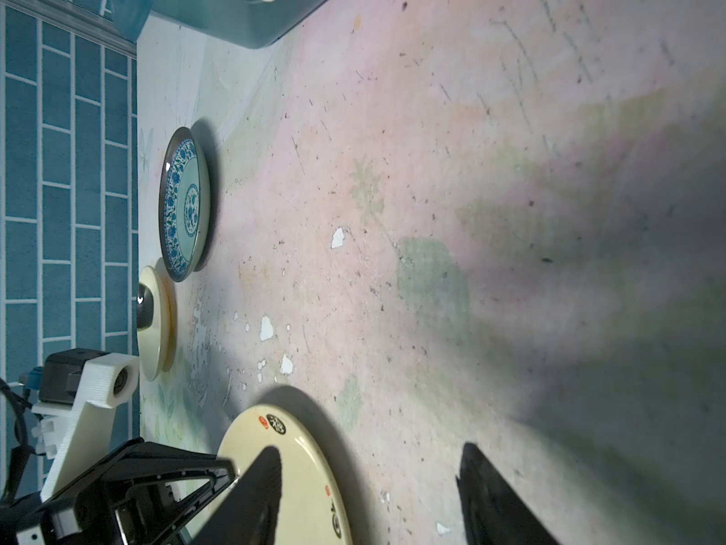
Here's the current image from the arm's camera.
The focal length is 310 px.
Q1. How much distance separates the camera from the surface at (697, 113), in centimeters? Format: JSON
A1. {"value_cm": 8.0}

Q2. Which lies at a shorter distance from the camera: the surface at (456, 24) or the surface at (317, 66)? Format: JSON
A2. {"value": "surface at (456, 24)"}

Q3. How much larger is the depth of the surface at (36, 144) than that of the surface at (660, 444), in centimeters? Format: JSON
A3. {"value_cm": 43.6}

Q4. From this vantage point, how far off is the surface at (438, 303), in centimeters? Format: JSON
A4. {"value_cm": 13.1}

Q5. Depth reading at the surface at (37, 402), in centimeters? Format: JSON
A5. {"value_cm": 21.5}

